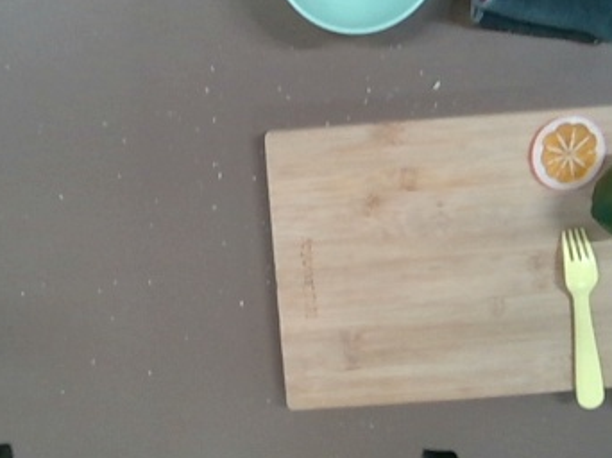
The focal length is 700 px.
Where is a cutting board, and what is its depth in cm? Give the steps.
Location: (421, 292)
Edges: (476, 117), (498, 395)
Size in the image = √((498 - 476)² + (395 - 117)²) = 279 px
Physical size ≈ 23.6 cm
Distance from the camera = focal length × physical size / size in the image = 700 × 23.6 / 279 = 59.2 cm
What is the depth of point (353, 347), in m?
0.58
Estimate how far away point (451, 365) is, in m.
0.58
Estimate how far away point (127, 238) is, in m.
0.57
